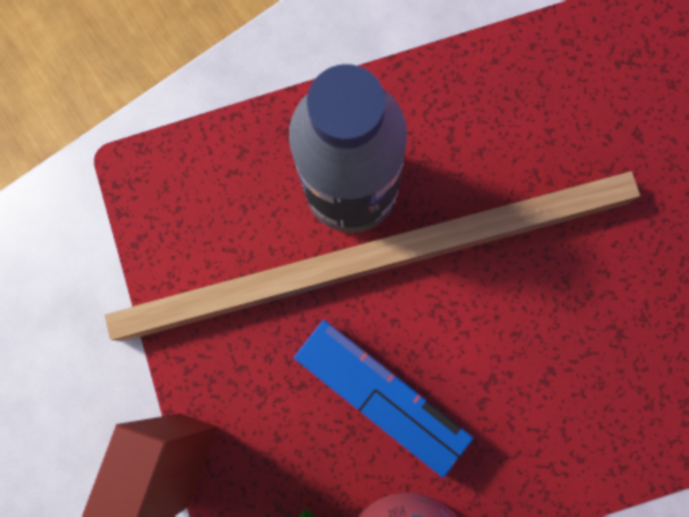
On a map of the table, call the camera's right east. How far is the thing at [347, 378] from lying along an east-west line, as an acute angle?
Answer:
38°
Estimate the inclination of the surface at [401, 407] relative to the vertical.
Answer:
90°
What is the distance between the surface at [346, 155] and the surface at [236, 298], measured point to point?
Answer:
12.1 cm
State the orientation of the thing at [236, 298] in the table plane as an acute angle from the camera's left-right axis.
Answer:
15°
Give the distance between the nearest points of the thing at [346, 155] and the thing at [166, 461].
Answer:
12.2 cm
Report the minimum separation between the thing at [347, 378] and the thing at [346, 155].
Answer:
5.1 cm
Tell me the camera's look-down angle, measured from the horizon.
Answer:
81°
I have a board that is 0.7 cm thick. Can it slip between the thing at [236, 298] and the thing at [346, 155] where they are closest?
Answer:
yes
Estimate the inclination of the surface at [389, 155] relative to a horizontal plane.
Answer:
64°
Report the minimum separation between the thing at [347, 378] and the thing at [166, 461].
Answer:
5.5 cm
